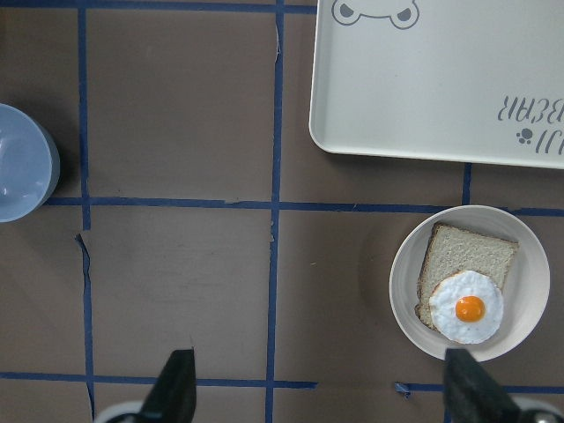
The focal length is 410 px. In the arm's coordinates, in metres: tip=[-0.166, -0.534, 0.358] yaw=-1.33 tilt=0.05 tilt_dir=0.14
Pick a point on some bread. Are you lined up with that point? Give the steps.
Bread: pixel (455, 248)
Spot straight below the gripper: (295, 240)
Error right in the picture ≈ 0.195 m
Error up in the picture ≈ -0.011 m
Picture right, in the arm's axes = (cos(yaw), sin(yaw)) = (cos(-1.33), sin(-1.33)) = (0.238, -0.971)
Picture up, in the arm's axes = (-sin(yaw), cos(yaw)) = (0.971, 0.238)
Move = error right × picture right + error up × picture up = 0.195 × (0.238, -0.971) + (-0.011) × (0.971, 0.238) = (0.036, -0.192) m
New position = tip + move = (-0.166, -0.534) + (0.036, -0.192) = (-0.130, -0.726) m
Length of the move = √(0.036² + (-0.192)²) = 0.195 m
Lined up (within 0.02 m)? 0.195 ≥ 0.02, so no
